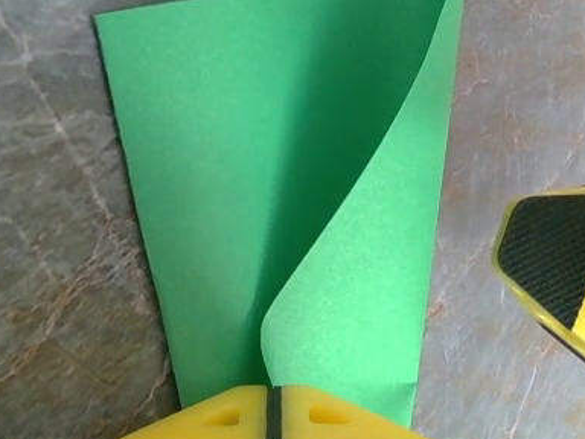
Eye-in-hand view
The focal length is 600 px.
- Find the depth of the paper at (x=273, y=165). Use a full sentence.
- The distance between the lens and the paper at (x=273, y=165) is 4 inches.
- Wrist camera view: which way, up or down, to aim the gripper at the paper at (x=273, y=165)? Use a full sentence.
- For pointing at the paper at (x=273, y=165), the required shift in the wrist image is up.
